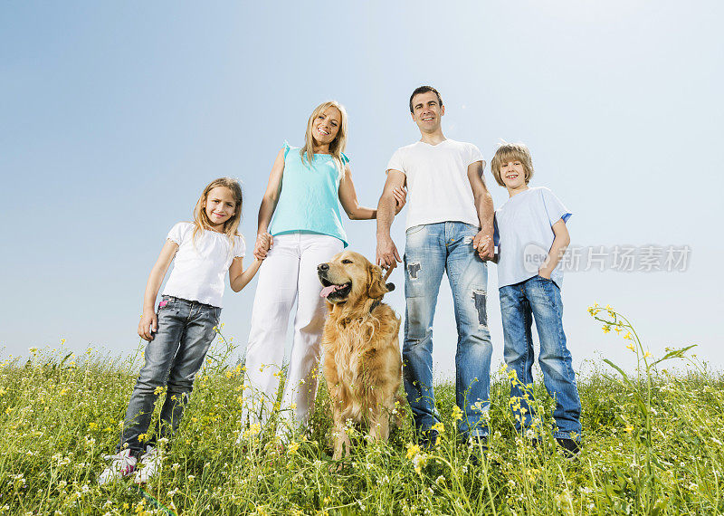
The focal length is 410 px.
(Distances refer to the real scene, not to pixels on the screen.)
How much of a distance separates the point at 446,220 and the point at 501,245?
645 millimetres

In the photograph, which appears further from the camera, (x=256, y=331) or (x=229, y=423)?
(x=256, y=331)

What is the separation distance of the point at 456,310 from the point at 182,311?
2.33m

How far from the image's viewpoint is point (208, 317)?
3447 millimetres

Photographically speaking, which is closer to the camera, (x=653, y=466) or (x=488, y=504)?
(x=653, y=466)

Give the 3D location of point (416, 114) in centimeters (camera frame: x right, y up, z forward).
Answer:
(56, 146, 418)

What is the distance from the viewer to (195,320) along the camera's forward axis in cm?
339

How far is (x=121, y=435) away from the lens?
3.05 metres

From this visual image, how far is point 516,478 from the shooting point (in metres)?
1.73

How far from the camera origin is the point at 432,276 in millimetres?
3635

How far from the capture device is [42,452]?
2.82 m

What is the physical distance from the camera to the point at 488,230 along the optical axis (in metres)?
3.73

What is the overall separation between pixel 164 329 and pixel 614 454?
123 inches

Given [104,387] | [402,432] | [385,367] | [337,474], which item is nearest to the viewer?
[337,474]

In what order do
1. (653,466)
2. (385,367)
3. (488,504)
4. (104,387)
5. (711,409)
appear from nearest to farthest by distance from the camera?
(653,466) → (488,504) → (385,367) → (711,409) → (104,387)

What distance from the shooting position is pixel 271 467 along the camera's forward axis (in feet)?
7.24

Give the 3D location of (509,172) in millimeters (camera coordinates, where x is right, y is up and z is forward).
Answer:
(1471, 855, 4105)

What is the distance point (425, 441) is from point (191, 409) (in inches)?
70.6

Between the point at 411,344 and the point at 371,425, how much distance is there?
2.62 ft

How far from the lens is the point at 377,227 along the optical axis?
3963 millimetres

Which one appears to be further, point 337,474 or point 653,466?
point 337,474

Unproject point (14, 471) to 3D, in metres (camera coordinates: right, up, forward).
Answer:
(-2.16, -1.32, 2.55)

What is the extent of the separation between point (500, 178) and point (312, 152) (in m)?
1.94
